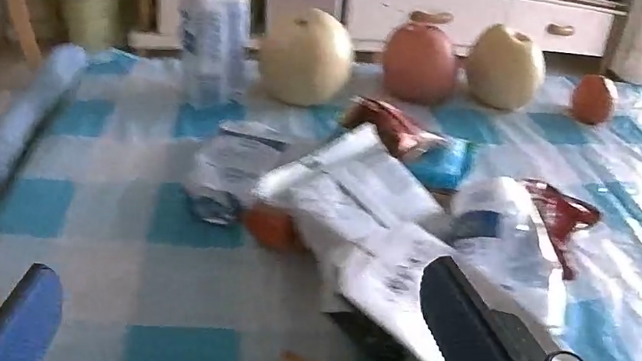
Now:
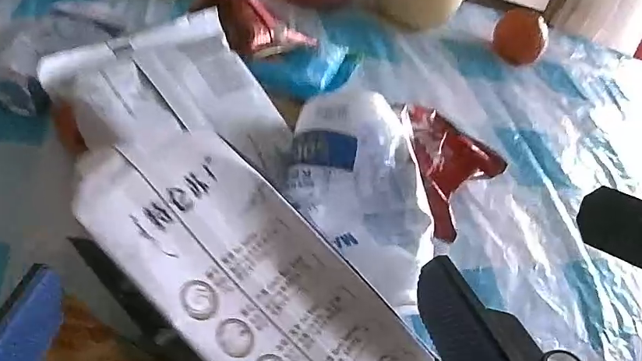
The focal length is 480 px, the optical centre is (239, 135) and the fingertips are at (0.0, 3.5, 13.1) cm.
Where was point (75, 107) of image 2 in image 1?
[297, 216]
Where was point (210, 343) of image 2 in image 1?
out of view
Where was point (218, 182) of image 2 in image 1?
[426, 258]
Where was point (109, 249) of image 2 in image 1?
[371, 314]
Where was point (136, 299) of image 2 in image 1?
[385, 347]
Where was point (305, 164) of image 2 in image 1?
[466, 237]
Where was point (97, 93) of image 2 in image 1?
[313, 203]
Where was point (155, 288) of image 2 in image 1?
[404, 336]
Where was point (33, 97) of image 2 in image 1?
[229, 209]
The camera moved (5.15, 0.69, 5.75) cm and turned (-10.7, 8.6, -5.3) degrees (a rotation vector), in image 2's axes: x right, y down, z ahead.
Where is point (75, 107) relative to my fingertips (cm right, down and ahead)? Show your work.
Match in image 1: (297, 216)
Lens distortion: small
Without the rotation = (297, 216) rotated by (10.7, -8.6, 5.3) degrees = (221, 127)
Disparity in x = 221 - 75 = 146 px
Pixels from centre = 221 - 239 = -18 px
Depth = (focal length · move right - pixels from centre · move ahead) / disparity = (480 · 5.15 - (-18) · 5.75) / 146 = (2472 - (-103.5)) / 146 = 2575.5 / 146 = 17.6 cm
Right of the camera ≈ -6.3 cm
Down from the camera ≈ -1.1 cm
Offset = (right, down, depth) - fingertips = (-6.3, -1.1, 17.6) - (0.0, 3.5, 13.1) = (-6.3, -4.6, 4.5) cm
Is that point where the fingertips would close? no
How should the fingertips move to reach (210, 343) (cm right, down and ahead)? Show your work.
Match in image 1: out of view, so can't triangulate
Depth by eye ≈ 11.4 cm
Right of the camera ≈ -0.7 cm
Down from the camera ≈ 5.3 cm
Offset = (right, down, depth) - fingertips = (-0.7, 5.3, 11.4) - (0.0, 3.5, 13.1) = (-0.7, 1.8, -1.7) cm
Is that point where the fingertips would close? maybe
